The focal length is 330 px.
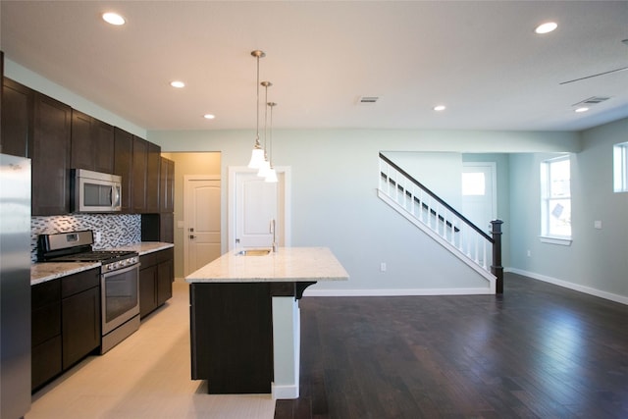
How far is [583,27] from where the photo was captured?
7.53ft

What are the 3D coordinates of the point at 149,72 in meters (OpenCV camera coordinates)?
(-1.48, -1.23, 3.00)

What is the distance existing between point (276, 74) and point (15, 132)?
6.73 ft

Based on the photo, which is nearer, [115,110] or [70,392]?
[70,392]

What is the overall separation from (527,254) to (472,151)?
2770 mm

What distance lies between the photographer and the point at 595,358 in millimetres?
2936

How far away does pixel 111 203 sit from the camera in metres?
3.64

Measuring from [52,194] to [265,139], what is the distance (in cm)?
279

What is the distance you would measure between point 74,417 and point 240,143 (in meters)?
3.80

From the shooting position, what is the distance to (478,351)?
3.09 metres

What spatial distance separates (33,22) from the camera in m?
2.21

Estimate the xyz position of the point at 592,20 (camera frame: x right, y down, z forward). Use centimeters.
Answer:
(183, -125, 220)

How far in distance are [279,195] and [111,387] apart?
3201mm

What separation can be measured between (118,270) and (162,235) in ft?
5.88

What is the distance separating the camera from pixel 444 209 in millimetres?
6098

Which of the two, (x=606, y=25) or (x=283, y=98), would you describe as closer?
(x=606, y=25)

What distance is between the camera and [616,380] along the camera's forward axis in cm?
257

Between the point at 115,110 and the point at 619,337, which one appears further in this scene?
the point at 115,110

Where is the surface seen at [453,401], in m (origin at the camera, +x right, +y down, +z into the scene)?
(0.96, 1.32, 2.29)

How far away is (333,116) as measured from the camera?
173 inches

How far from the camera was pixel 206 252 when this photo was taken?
6.07 meters

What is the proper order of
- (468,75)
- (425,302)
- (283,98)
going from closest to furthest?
(468,75)
(283,98)
(425,302)

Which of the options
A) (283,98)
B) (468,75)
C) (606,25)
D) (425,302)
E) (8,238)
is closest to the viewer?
(8,238)
